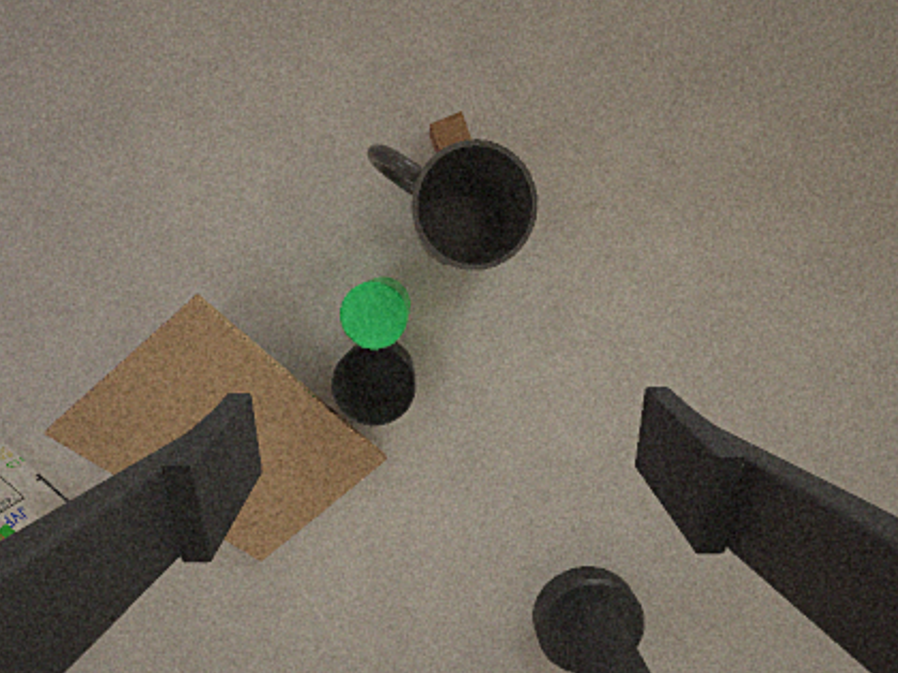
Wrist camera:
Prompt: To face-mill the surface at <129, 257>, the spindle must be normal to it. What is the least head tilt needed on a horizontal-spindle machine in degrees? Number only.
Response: 90

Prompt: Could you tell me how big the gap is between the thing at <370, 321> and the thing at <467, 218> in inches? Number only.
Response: 1

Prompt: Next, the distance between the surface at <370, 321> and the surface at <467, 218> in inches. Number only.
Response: 5

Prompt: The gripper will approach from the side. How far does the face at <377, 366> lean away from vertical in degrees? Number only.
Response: 90

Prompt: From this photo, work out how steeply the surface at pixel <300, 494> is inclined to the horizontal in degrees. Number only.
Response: 20

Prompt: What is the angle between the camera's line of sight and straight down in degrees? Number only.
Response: 9

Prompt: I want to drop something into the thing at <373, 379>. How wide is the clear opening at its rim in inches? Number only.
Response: 2

